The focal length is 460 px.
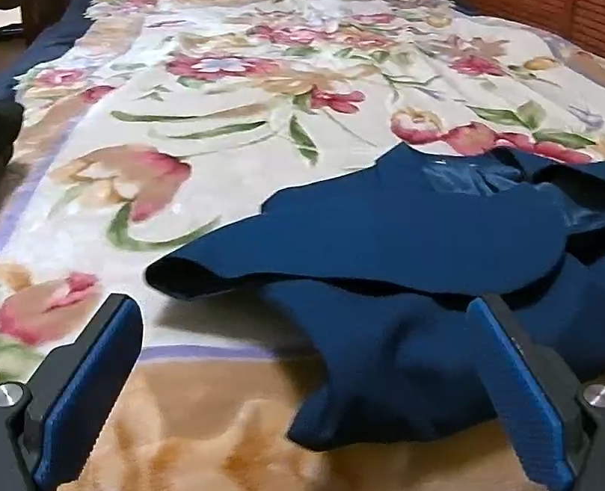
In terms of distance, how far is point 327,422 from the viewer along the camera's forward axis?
0.17m

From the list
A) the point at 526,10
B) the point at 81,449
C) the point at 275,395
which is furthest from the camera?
the point at 526,10

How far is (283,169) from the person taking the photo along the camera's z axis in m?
0.47

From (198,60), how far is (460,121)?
483mm

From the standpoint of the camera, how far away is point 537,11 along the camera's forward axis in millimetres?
1232

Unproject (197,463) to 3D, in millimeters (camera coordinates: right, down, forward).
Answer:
(-49, 105, 199)

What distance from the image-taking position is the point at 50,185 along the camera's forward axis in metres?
0.41

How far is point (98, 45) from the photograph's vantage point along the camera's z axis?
89.6 cm

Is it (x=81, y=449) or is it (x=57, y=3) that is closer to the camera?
(x=81, y=449)

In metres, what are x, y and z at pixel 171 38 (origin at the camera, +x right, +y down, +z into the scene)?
(-0.298, -0.460, 0.938)

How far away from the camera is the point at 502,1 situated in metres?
1.39

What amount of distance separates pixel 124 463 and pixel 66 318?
11.9cm

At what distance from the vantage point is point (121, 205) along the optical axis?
396mm

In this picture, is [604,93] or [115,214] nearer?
[115,214]

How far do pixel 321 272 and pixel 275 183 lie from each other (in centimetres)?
22.9

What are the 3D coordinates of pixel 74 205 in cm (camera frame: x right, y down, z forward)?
(-21.0, -3.1, 38.9)

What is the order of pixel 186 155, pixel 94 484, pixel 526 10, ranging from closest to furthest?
pixel 94 484
pixel 186 155
pixel 526 10

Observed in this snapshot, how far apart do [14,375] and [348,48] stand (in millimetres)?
876

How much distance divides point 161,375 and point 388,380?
0.12 meters

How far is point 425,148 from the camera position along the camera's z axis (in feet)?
1.76

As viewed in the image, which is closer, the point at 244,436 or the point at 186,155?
the point at 244,436

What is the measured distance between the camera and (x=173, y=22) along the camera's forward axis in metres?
1.12
